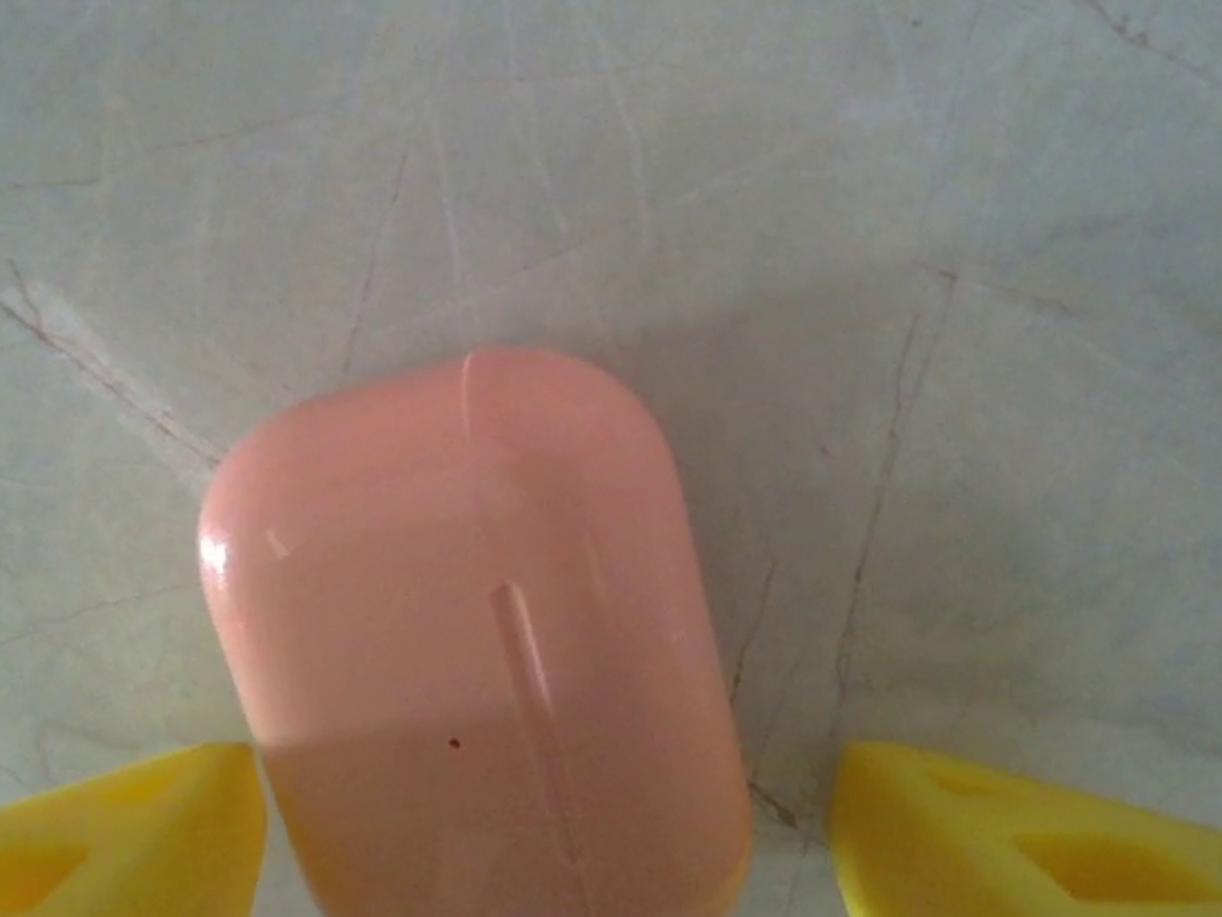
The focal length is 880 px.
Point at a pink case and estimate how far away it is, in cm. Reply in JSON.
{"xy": [449, 570], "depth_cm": 7.2}
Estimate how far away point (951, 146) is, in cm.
7.7
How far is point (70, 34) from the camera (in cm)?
8.6
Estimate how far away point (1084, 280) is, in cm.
7.8
